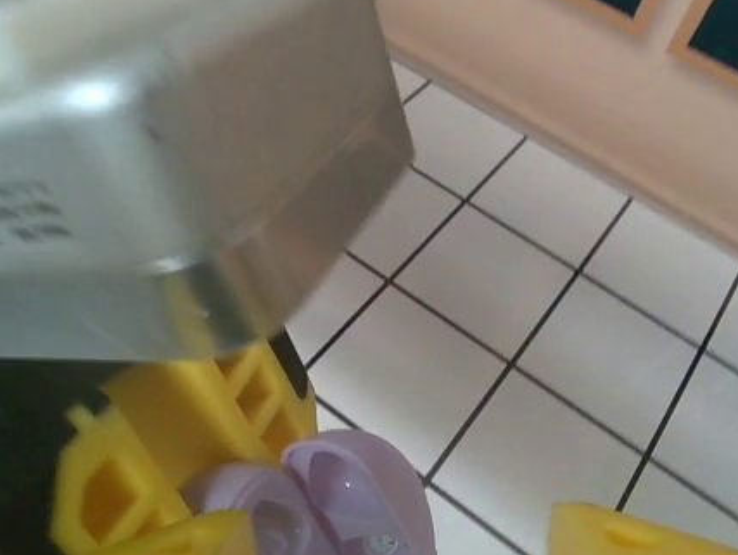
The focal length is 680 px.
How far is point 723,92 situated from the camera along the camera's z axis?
1.598ft

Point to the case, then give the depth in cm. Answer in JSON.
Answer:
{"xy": [325, 552], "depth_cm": 13.3}

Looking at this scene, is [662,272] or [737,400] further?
[662,272]

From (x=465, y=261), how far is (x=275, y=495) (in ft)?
1.239

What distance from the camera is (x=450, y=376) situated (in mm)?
434

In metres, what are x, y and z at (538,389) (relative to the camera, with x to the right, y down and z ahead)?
(0.109, 0.072, 0.435)

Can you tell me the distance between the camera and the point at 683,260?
0.514 m

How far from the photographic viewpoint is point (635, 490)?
40.2 cm

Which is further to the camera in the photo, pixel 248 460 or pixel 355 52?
pixel 248 460

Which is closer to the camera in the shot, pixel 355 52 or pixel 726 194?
pixel 355 52

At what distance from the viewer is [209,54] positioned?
0.160 feet

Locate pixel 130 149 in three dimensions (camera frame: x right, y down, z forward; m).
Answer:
(-0.016, -0.008, 0.045)

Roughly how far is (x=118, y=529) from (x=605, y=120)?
54.1 cm

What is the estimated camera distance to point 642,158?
561mm

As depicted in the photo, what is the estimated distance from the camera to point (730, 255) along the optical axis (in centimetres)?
52.2

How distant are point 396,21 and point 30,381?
600mm

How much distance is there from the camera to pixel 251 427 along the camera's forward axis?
0.132 meters

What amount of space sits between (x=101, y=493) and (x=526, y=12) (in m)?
0.535
